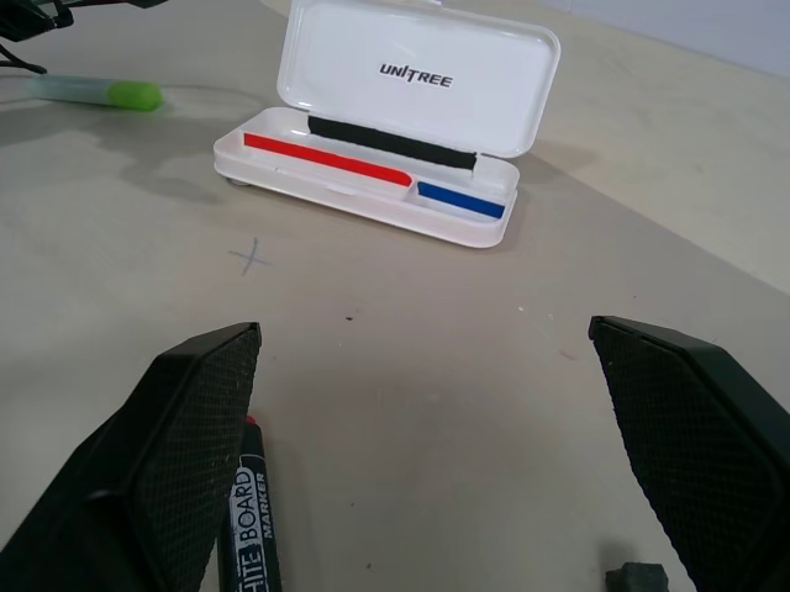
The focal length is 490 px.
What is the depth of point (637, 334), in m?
0.085
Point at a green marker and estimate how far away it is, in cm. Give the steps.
Location: (96, 91)
Edge pixels: (32, 88), (162, 98)
Span in the image = √((162 - 32)² + (98 - 88)²) = 130 px
Real span ≈ 10.9 cm
Depth = focal length × real span / span in the image = 490 × 10.9 / 130 = 41.1 cm
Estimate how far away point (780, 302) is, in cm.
27.5
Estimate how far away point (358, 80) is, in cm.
35.9
